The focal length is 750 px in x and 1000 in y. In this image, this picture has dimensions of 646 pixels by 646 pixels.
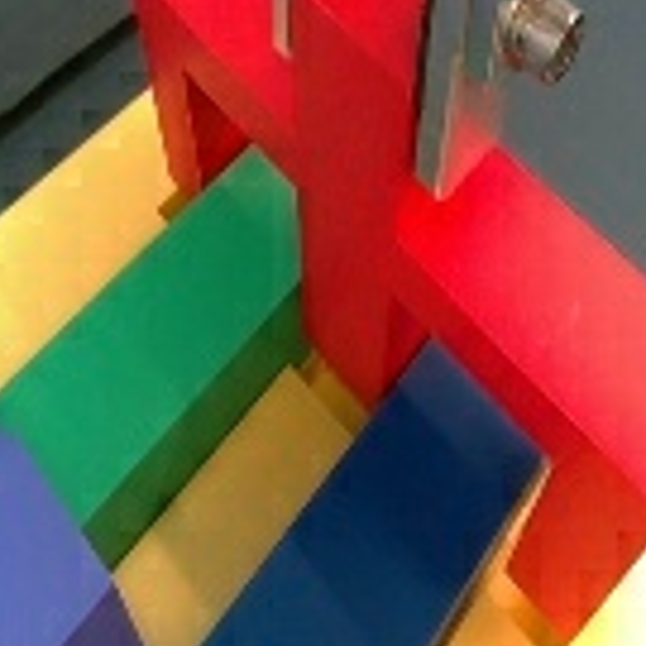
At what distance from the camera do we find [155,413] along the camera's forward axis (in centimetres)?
19.0

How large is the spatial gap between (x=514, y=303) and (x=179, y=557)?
105 millimetres

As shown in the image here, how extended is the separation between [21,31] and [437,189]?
0.260 metres

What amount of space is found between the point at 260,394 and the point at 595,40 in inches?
9.53

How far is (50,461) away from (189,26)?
86mm

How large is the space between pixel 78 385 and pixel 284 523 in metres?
0.061

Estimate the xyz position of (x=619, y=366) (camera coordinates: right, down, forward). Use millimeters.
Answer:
(55, 6, 140)

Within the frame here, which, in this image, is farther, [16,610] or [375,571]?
[375,571]

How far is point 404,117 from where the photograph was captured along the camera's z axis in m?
0.130

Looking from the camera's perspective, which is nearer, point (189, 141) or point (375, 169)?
point (375, 169)

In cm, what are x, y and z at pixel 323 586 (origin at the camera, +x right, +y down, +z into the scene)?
(0.0, 4.4, 17.3)

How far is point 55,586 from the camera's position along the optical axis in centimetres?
12.5

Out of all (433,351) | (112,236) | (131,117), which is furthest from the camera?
(131,117)

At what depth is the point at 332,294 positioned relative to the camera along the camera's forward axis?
19.2 cm

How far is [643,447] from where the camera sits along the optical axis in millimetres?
134

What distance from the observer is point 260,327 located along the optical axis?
0.202 m

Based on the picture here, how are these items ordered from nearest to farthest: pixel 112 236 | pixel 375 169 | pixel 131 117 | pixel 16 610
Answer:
pixel 16 610 → pixel 375 169 → pixel 112 236 → pixel 131 117

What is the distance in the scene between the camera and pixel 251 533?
205mm

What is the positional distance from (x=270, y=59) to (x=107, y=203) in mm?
99

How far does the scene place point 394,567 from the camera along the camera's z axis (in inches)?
6.90

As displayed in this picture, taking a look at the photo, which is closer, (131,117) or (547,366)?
(547,366)

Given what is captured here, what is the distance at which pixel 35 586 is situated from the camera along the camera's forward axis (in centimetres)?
12.5

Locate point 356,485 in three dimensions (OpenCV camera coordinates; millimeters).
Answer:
(8, 29, 182)
